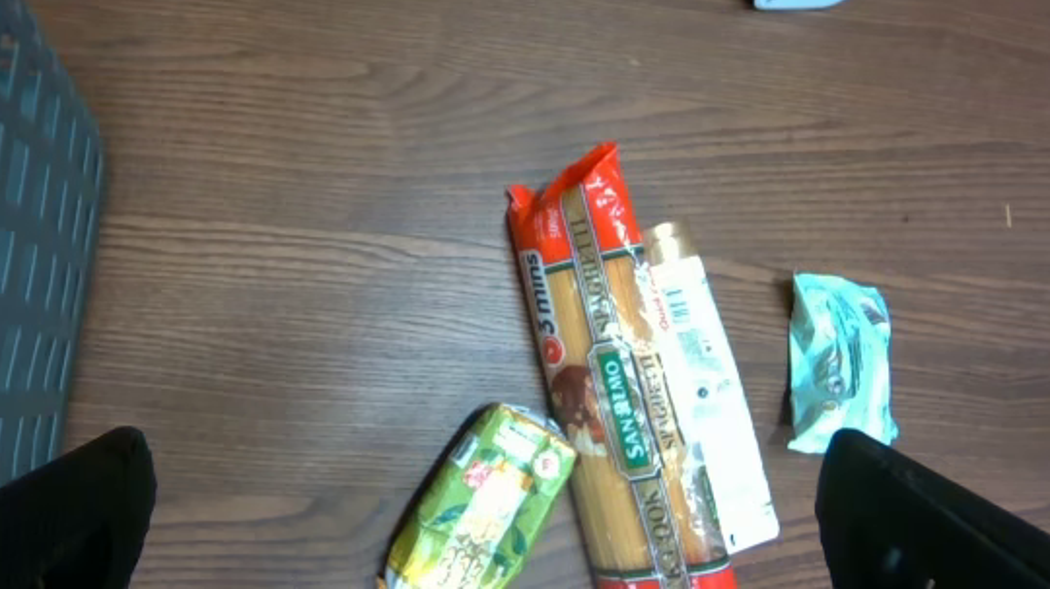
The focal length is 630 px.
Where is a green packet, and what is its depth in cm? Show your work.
Position in the image: (475, 523)
Edge pixels: (431, 486), (531, 542)
Span in the image = sqrt((531 - 431)^2 + (542 - 486)^2) = 115 px
True span: about 6.4 cm
Depth = focal length * true span / span in the image = 630 * 6.4 / 115 = 35.1 cm
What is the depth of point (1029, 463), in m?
0.457
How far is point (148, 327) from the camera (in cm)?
37.9
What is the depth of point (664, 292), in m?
0.393
